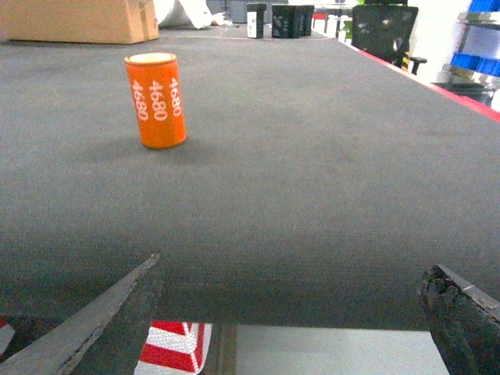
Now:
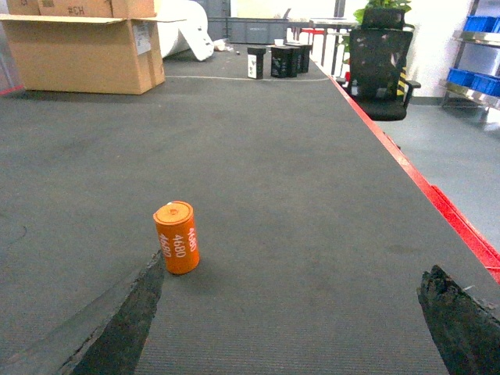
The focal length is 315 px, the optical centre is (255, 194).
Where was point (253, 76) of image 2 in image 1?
[253, 35]
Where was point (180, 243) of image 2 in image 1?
[158, 96]
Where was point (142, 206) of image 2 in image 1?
[121, 105]
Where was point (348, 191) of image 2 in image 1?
[365, 99]
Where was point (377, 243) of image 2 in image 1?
[406, 131]
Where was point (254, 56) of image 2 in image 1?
[254, 13]
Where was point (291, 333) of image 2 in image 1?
[306, 195]
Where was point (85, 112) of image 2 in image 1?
[69, 52]
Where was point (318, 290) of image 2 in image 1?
[338, 161]
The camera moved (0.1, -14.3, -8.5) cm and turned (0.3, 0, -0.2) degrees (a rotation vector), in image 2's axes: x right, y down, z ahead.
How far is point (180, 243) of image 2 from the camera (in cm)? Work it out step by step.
Match in image 1: (158, 96)
Lens distortion: small
Without the rotation = (158, 96) rotated by (-0.3, 0, 0.2) degrees = (158, 97)
Shift in y = 97 − 243 = -146 px
Pixels from centre = 97 − 194 = -97 px
Depth = (focal length × move down − pixels from centre × move ahead) / shift = (315 × (-14.3) − (-97) × (-8.5)) / (-146) = (-4504.5 − 824.5) / (-146) = -5329 / (-146) = 36.5 cm
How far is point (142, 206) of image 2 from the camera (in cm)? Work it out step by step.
Match in image 1: (121, 105)
Lens distortion: small
Without the rotation = (121, 105) rotated by (-0.3, 0, 0.2) degrees = (122, 106)
Shift in y = 106 − 206 = -100 px
Pixels from centre = 106 − 194 = -88 px
Depth = (focal length × move down − pixels from centre × move ahead) / shift = (315 × (-14.3) − (-88) × (-8.5)) / (-100) = (-4504.5 − 748) / (-100) = -5252.5 / (-100) = 52.5 cm
